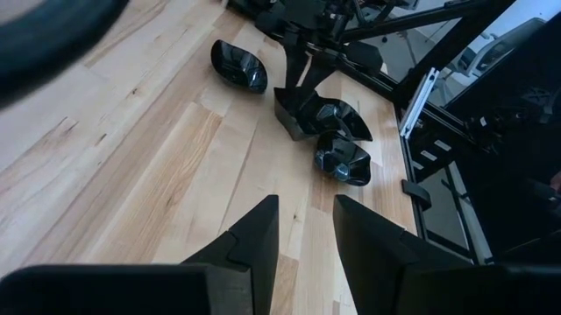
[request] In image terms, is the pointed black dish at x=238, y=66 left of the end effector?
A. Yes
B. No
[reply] A
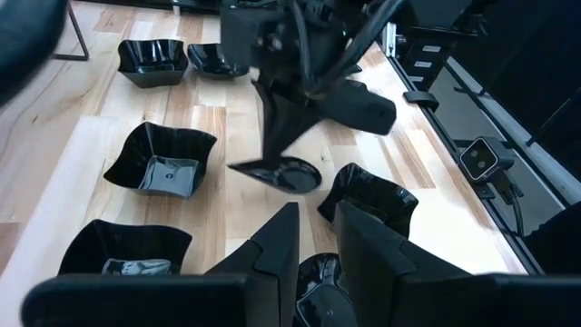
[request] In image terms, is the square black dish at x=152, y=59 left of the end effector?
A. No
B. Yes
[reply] B
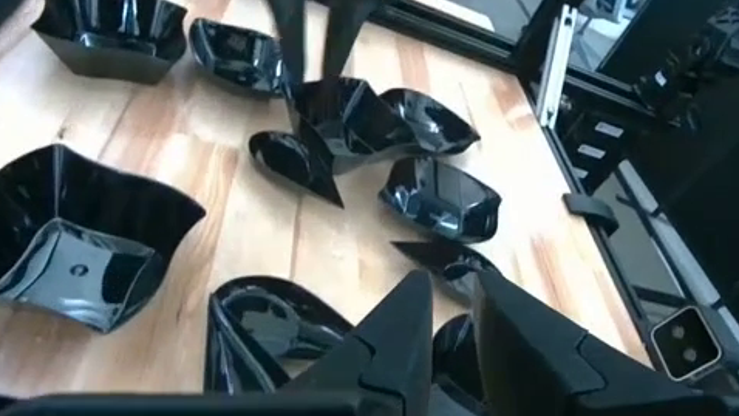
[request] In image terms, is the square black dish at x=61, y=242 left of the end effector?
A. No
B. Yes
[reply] B
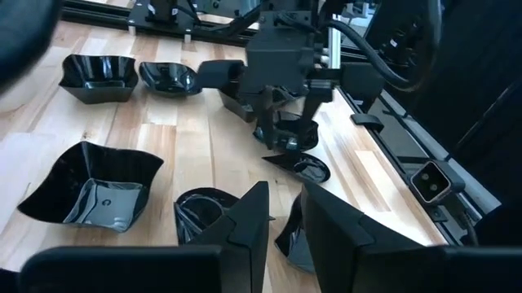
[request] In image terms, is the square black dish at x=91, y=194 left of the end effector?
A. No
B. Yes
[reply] B
